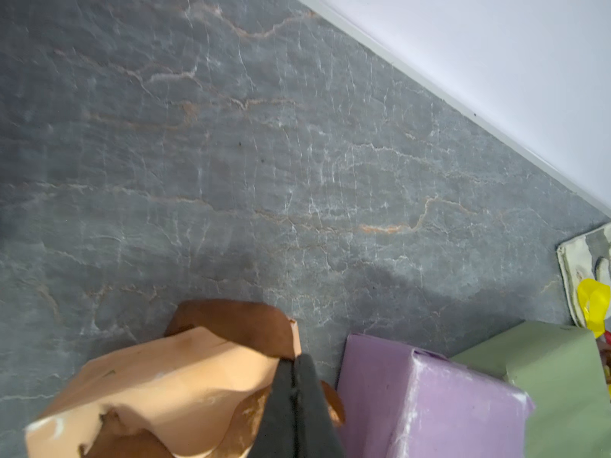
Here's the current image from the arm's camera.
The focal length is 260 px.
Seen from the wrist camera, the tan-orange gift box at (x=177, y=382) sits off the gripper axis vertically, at 0.9 inches down.
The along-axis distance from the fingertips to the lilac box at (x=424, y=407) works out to 1.5 inches.
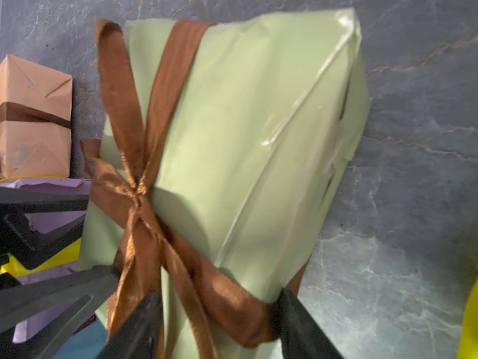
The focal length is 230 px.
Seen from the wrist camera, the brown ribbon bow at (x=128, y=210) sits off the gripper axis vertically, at 1.0 inches up.
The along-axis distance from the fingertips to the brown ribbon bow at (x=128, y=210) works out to 1.1 inches.
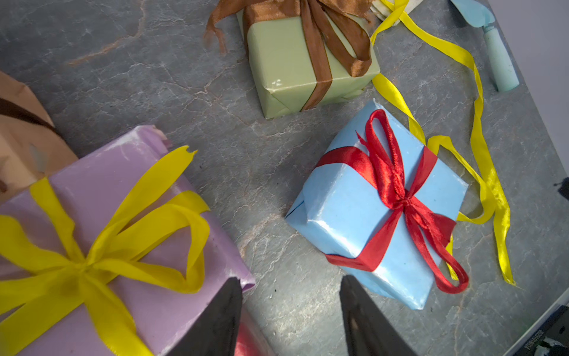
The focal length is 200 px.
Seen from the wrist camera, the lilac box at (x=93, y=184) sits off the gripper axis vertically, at 1.0 inches up.
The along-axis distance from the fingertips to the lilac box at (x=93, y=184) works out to 2.0 inches.
